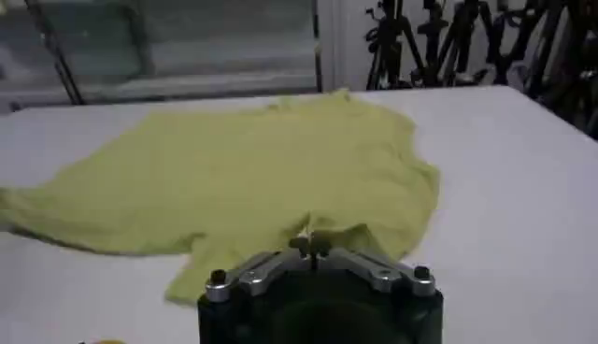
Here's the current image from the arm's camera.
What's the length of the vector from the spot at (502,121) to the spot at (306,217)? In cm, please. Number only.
35.4
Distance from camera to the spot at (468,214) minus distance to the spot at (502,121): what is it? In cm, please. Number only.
-17.1
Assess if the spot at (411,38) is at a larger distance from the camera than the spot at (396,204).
yes
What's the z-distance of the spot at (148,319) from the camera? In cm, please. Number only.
22.4
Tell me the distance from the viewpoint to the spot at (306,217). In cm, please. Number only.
30.3
